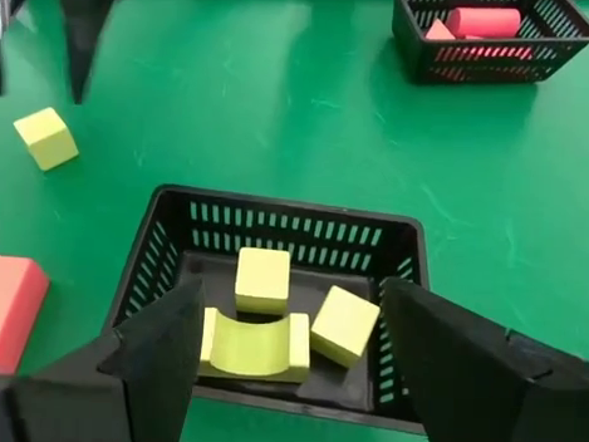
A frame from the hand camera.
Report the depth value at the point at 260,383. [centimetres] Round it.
About 22 centimetres.

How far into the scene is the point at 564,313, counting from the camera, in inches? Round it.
About 11 inches.

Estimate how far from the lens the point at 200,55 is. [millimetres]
About 388 millimetres.

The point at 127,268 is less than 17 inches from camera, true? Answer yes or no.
Yes.

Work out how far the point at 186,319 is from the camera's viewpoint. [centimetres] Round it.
About 8 centimetres.

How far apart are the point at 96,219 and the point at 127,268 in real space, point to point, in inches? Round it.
About 4 inches.

